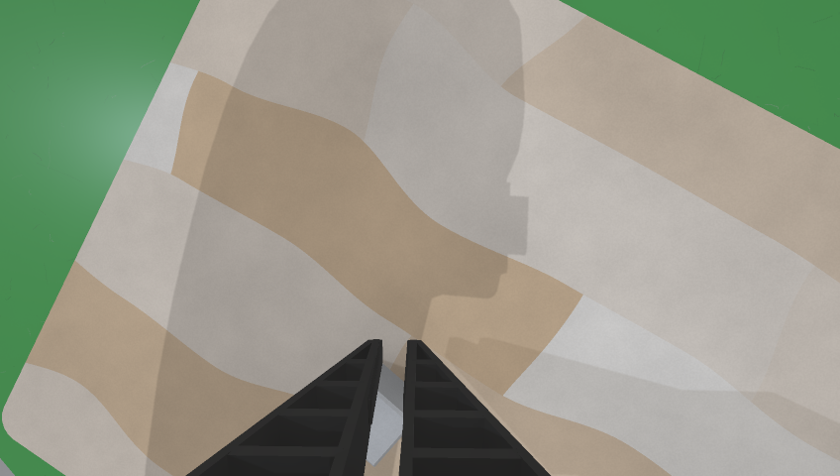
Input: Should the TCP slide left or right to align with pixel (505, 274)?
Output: Right.
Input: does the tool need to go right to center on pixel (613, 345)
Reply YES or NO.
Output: YES.
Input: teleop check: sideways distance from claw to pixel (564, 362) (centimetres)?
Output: 7.2 centimetres right.
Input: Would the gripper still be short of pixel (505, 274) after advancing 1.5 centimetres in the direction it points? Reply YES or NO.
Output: YES.
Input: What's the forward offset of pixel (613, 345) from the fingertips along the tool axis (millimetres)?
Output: 20 millimetres.
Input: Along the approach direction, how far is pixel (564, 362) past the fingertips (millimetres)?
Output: 20 millimetres.
